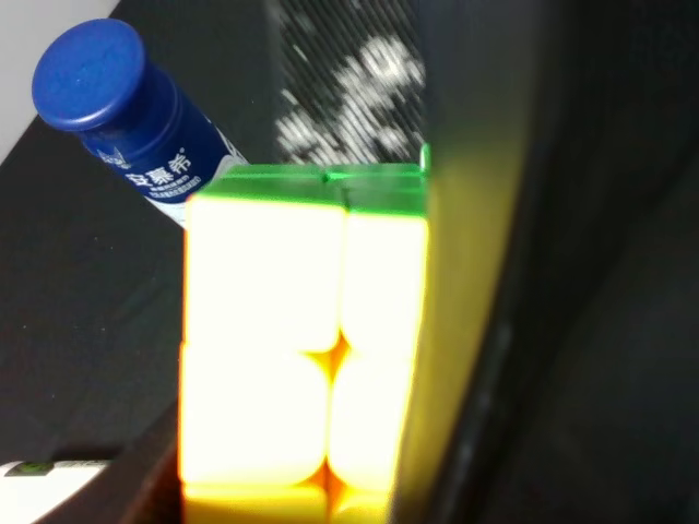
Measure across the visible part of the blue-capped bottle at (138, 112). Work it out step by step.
Physical span ≈ 4.4 cm
Opposite edges: (97, 155), (172, 78)
Span in the image = √((172 − 97)² + (155 − 78)²) = 107 px
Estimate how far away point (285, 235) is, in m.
0.077
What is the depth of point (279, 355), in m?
0.081
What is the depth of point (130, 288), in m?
0.437
